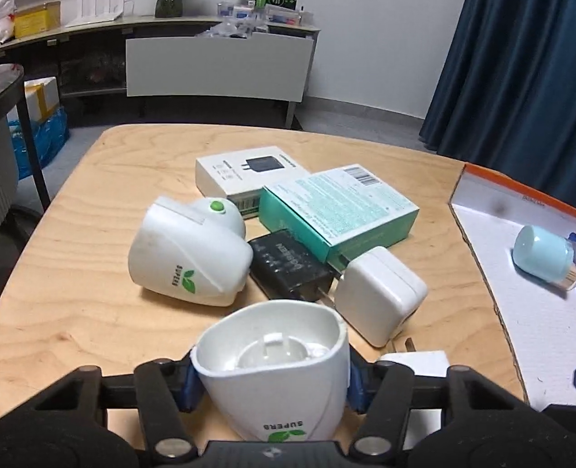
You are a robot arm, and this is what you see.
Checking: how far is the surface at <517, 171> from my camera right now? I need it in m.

1.069 m

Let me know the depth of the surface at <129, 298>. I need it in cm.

17.8 cm

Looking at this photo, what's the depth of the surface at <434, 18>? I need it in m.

1.306 m

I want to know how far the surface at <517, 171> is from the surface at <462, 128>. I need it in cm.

38.4 cm

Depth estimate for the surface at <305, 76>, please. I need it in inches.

41.9 in

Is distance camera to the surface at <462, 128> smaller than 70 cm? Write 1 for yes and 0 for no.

0

